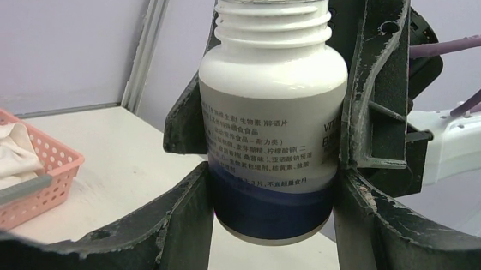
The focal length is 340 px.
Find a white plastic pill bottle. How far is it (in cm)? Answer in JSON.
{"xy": [273, 82], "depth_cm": 9.5}
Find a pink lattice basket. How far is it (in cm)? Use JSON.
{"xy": [63, 155], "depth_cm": 49.9}
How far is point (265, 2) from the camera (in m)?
0.092
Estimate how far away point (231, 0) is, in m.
0.096
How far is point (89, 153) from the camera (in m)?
0.645
